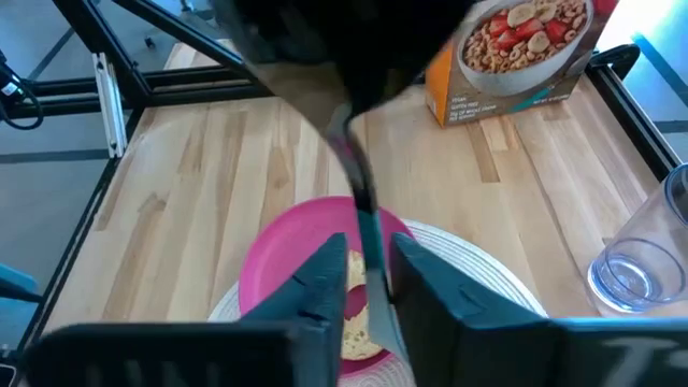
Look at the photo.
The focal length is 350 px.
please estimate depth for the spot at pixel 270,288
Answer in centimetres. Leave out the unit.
38.2
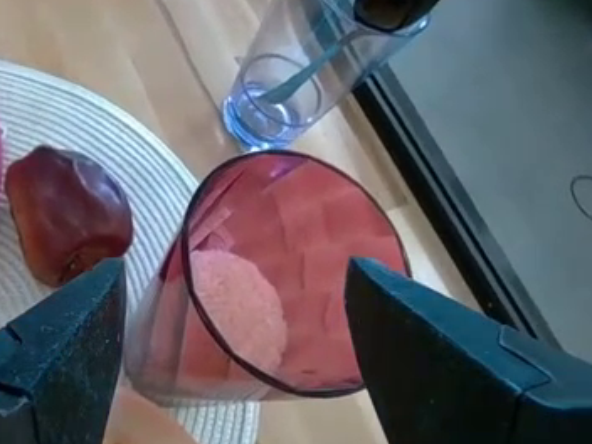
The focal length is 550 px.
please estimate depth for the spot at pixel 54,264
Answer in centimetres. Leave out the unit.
26.6
